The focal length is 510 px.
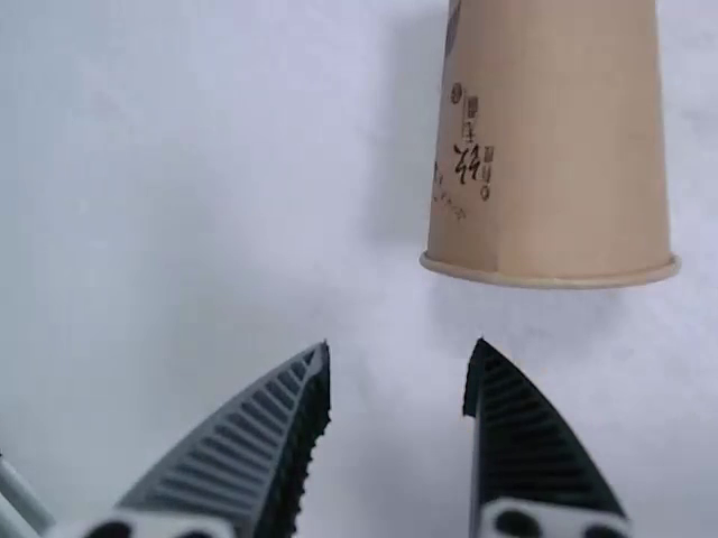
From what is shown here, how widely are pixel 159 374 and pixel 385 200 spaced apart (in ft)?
0.53

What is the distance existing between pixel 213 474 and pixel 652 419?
0.17 meters

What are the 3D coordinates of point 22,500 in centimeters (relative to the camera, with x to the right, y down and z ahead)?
(-24.4, 17.9, 38.3)

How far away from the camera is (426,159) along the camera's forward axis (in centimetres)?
18.6

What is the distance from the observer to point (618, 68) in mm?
124

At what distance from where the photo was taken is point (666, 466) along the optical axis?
0.20m

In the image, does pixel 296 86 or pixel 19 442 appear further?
pixel 19 442

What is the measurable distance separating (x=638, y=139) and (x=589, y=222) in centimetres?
2.4

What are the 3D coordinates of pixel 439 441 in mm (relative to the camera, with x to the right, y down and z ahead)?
(40, 78, 224)

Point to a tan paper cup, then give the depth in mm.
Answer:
[550, 146], 128 mm

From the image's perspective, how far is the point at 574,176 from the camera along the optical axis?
0.415 ft

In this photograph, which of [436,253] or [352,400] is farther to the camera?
[352,400]

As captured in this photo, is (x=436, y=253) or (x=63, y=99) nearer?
(x=436, y=253)

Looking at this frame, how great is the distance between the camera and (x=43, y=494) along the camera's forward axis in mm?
371

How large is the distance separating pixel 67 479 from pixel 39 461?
26 mm

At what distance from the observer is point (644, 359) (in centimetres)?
18.5

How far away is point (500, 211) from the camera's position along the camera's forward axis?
5.32 inches

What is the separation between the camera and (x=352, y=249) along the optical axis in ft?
0.68
